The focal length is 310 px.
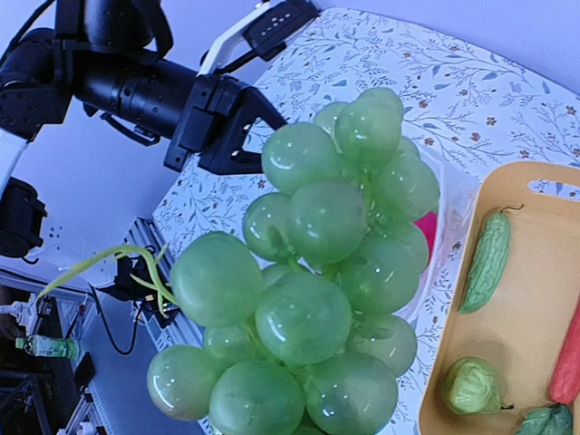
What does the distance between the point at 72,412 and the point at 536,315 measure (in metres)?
1.230

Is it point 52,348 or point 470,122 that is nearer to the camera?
point 470,122

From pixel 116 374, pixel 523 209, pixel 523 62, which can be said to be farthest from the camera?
pixel 116 374

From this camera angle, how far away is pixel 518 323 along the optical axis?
0.295m

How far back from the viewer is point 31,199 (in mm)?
320

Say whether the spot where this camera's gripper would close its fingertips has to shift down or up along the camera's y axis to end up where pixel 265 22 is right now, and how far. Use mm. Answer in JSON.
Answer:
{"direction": "up", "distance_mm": 180}

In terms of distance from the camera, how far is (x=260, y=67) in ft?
2.321

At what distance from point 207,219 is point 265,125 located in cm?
22.7

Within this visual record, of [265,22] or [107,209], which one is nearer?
[265,22]

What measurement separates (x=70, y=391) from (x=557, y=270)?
1.268m

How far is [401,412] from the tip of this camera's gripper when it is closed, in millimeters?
348

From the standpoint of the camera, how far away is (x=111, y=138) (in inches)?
23.24

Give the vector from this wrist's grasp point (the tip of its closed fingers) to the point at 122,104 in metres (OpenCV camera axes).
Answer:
(-0.123, -0.132, 0.097)

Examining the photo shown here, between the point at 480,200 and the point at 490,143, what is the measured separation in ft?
0.548

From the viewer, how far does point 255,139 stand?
0.621 meters

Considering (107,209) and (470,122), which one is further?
(107,209)

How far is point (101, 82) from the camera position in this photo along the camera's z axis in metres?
0.180

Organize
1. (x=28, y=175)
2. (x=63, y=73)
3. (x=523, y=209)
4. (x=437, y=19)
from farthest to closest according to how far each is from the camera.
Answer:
(x=28, y=175) → (x=437, y=19) → (x=523, y=209) → (x=63, y=73)

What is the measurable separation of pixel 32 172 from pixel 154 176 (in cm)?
30.9

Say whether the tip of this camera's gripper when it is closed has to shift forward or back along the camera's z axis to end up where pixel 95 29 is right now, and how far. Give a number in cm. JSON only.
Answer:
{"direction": "forward", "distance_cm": 4.9}

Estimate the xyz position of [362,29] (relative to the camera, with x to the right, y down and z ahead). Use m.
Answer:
(0.156, -0.406, 0.578)

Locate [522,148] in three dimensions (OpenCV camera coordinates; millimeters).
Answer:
(335, -98, 355)

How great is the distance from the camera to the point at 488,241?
31.5cm

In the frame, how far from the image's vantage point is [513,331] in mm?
295

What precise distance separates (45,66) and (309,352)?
245 millimetres

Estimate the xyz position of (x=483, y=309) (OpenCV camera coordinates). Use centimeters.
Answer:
(24.0, 11.7, 32.4)

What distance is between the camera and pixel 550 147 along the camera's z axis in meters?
0.331
